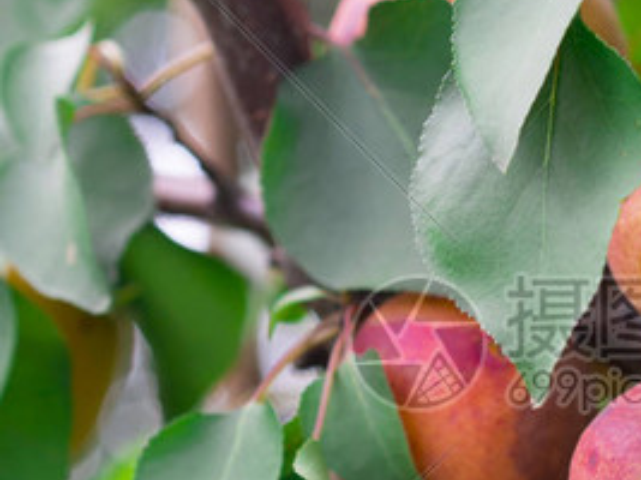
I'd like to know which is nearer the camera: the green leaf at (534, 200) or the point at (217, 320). green leaf at (534, 200)
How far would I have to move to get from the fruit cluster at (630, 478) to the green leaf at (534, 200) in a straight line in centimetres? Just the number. 4.4
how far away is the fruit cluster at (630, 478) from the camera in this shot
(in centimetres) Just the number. 35.4
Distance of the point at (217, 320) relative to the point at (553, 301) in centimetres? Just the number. 14.7
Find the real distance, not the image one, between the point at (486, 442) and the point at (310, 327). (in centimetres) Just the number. 5.9
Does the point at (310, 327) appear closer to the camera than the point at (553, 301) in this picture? No
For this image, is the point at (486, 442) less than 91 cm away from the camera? Yes
